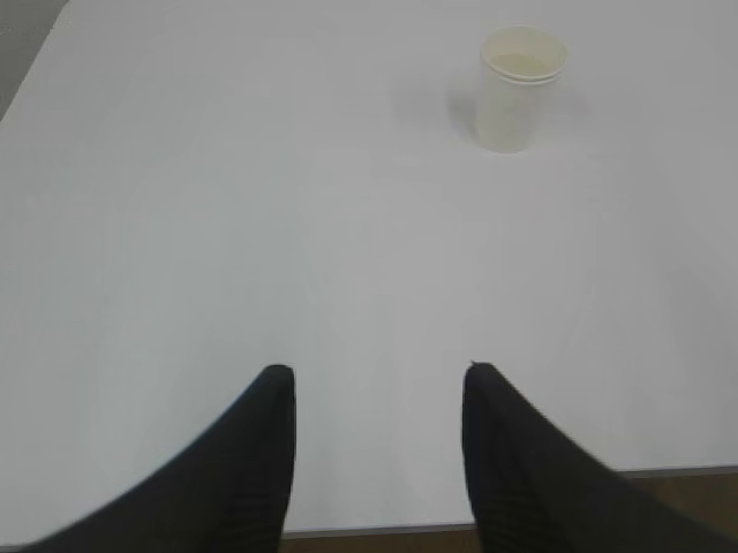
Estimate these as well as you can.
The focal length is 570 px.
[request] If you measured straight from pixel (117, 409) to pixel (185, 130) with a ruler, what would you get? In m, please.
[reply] 0.271 m.
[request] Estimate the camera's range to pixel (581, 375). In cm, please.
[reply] 37.2 cm.
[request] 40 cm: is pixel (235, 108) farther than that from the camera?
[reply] Yes.
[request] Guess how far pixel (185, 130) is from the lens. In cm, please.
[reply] 52.5 cm.
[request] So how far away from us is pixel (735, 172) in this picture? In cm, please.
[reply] 49.3 cm.
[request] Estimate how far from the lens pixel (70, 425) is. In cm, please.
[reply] 35.0 cm.
